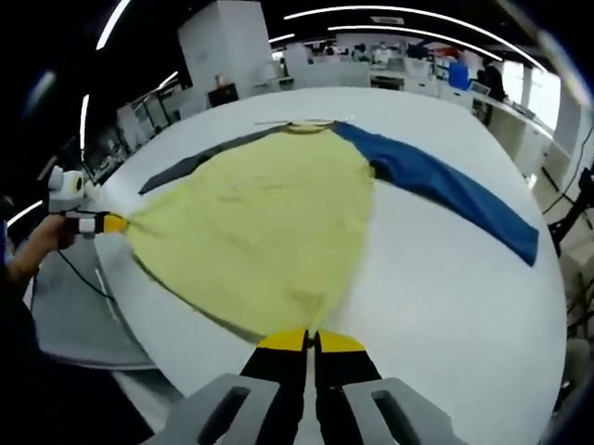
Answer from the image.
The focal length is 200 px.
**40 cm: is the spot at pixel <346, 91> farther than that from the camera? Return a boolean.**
True

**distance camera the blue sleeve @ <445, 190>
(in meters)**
~0.201 m.

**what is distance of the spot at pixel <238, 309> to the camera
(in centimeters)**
~16.4 cm.

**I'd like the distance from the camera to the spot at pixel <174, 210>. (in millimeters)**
~263 mm.

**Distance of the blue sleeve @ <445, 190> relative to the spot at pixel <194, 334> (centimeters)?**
~33.6 cm.

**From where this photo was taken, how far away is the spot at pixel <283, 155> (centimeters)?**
~30.8 cm.

